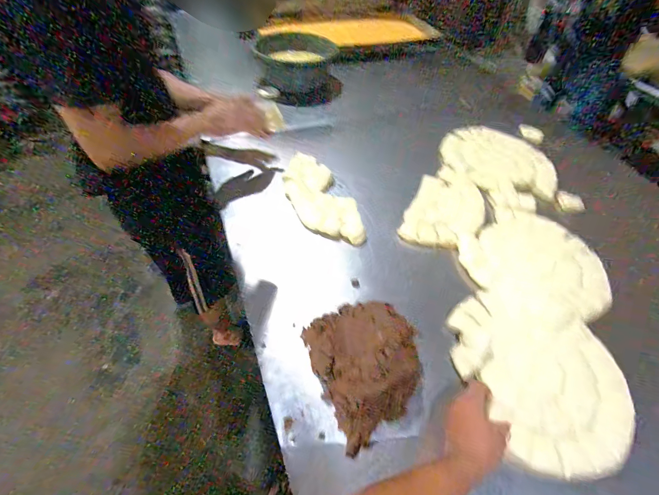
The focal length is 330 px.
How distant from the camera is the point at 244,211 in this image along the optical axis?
2.554 ft

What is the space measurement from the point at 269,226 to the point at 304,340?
11.34 inches

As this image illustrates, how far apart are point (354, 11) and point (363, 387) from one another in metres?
1.55

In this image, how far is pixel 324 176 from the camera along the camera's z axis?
2.792 ft

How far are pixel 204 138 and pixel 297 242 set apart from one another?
382mm

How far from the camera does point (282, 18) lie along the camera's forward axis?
1391 millimetres

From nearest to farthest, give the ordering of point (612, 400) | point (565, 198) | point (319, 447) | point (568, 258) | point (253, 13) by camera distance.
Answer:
point (319, 447) → point (612, 400) → point (568, 258) → point (565, 198) → point (253, 13)

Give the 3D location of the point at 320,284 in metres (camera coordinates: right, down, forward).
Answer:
(-0.019, 0.079, 0.684)

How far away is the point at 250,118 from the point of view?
0.88 m

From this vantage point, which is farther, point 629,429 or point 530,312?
point 530,312

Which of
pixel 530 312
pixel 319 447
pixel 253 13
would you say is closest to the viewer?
pixel 319 447

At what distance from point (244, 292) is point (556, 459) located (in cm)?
59.1

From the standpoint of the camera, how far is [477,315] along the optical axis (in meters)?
0.62

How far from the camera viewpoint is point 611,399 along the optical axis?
550 millimetres

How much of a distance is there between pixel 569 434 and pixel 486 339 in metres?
0.17

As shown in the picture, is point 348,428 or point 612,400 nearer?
point 348,428

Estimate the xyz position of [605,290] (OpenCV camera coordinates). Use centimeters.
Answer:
(58.8, 9.2, 69.3)

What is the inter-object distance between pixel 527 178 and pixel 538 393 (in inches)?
23.92

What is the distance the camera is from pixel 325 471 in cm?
48.4

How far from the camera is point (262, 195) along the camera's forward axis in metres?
0.82

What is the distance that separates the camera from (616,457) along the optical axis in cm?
50.3

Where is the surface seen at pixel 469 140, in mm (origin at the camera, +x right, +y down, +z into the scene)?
(432, -328, 1002)

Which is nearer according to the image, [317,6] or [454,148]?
[454,148]
